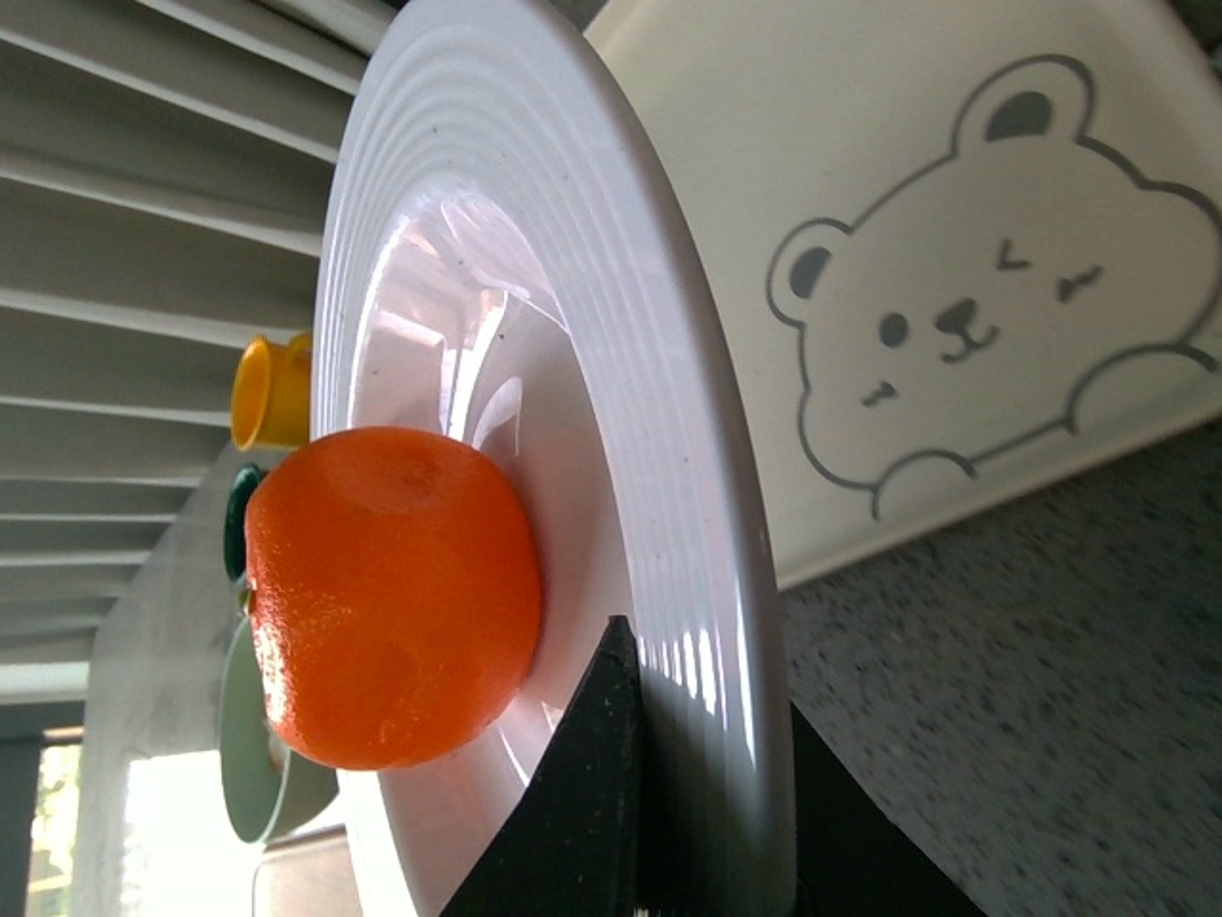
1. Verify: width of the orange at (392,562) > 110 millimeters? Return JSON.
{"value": false}
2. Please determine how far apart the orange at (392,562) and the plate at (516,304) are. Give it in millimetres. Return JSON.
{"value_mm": 58}
